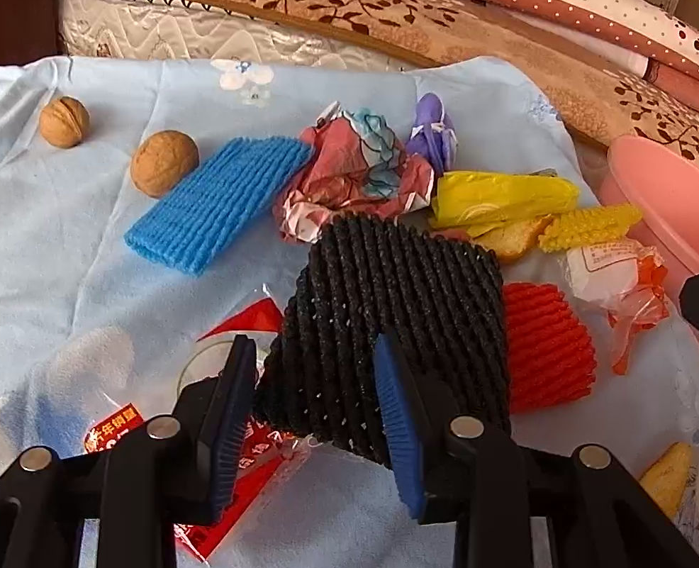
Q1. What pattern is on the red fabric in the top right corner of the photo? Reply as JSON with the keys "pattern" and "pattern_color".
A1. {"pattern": "polka dots", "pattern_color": "white"}

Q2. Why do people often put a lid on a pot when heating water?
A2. A lid traps heat and steam, so the water boils sooner.

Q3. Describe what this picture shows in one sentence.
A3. A black gripper with blue pads reaches over a light blue cloth scattered with walnuts, colorful foam netting, wrappers and other small items.

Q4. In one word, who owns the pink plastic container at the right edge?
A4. Unknown

Q5. depth of the red snack wrapper @ (255,482)
[centimetres]
A5. 12.3 centimeters.

